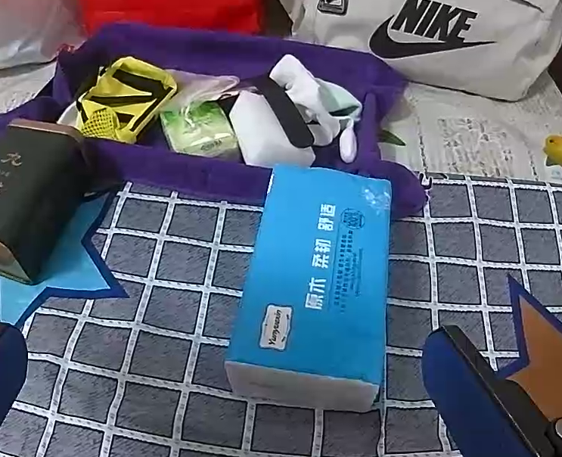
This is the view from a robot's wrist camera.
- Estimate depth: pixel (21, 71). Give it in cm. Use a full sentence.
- Pixel (21, 71) has a depth from the camera of 51 cm.
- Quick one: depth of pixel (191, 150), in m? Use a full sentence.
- Seen from the camera, pixel (191, 150) lies at a depth of 0.38 m.
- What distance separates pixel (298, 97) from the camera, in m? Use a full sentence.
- From the viewpoint of this photo, pixel (298, 97) is 0.40 m away.
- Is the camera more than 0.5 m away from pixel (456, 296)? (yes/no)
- no
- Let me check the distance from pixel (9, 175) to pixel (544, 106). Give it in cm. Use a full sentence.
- The direct distance between pixel (9, 175) and pixel (544, 106) works out to 59 cm.
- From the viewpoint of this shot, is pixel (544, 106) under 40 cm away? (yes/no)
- no
